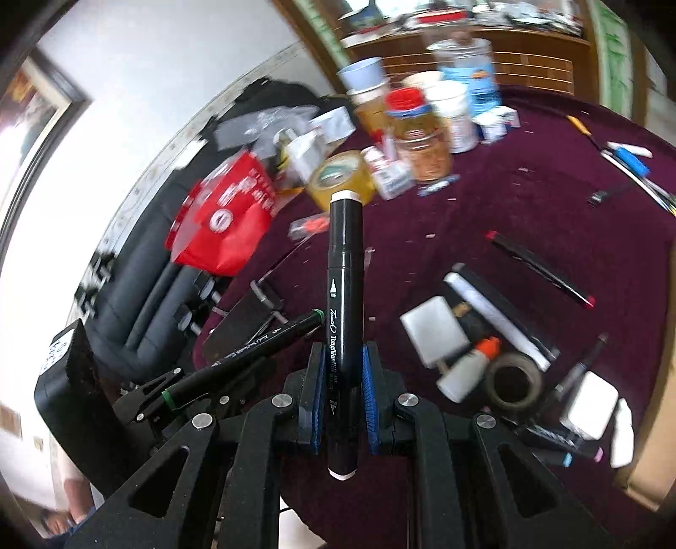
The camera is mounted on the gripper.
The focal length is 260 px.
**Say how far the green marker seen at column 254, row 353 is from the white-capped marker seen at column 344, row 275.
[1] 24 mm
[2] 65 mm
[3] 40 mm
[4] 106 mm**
[4] 106 mm

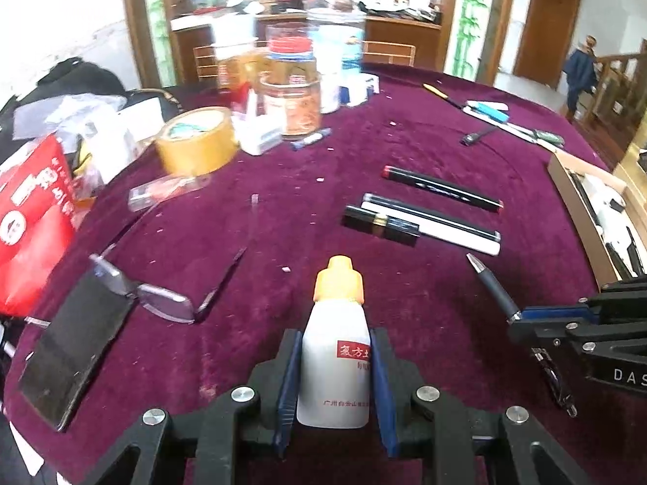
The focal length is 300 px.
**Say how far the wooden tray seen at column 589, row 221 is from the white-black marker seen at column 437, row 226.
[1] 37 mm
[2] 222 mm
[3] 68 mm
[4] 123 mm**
[2] 222 mm

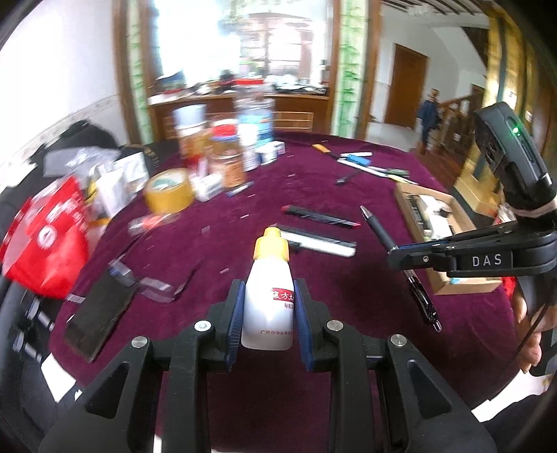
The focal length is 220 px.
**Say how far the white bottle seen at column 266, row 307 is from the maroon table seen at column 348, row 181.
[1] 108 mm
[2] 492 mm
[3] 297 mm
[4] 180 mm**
[2] 492 mm

